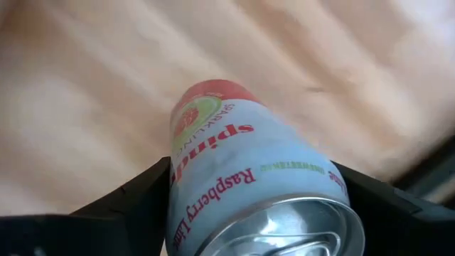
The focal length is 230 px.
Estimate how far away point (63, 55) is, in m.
0.18
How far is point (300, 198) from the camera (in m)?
0.06
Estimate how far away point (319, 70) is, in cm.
18.7
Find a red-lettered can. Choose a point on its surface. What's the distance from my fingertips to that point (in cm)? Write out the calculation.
Where the fingertips would meet: pixel (254, 167), depth ~ 10.9 cm
Red-lettered can: pixel (259, 200), depth ~ 6.1 cm
Ahead = object depth - fingertip depth = 6.1 - 10.9 = -4.8 cm
Right of the fingertips ~ -0.3 cm
Down from the fingertips ~ 0.1 cm
Total distance = sqrt(ahead**2 + right**2 + down**2) = sqrt((-4.8)**2 + (-0.3)**2 + 0.1**2) = 4.8 cm
